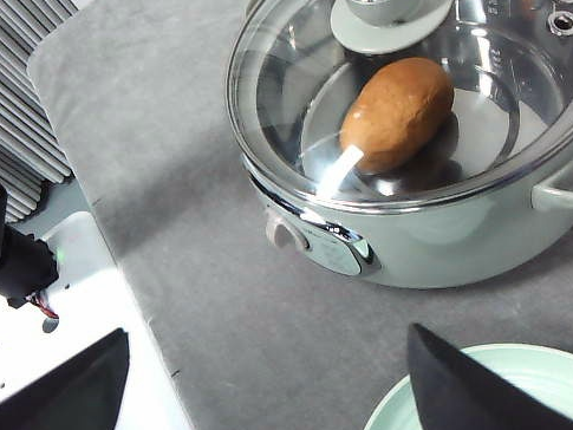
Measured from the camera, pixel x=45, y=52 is 730 mm away.
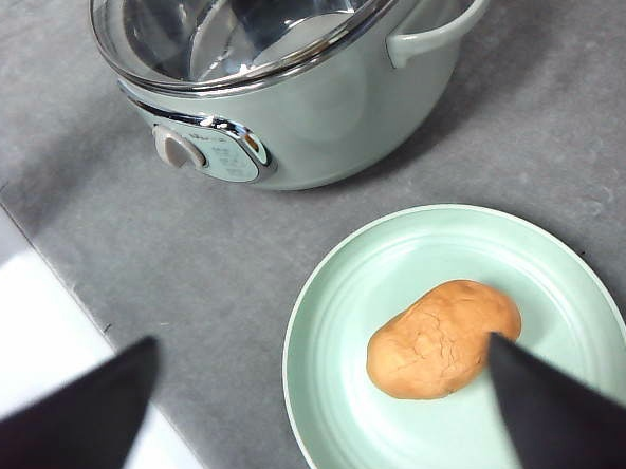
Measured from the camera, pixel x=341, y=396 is 313 mm away.
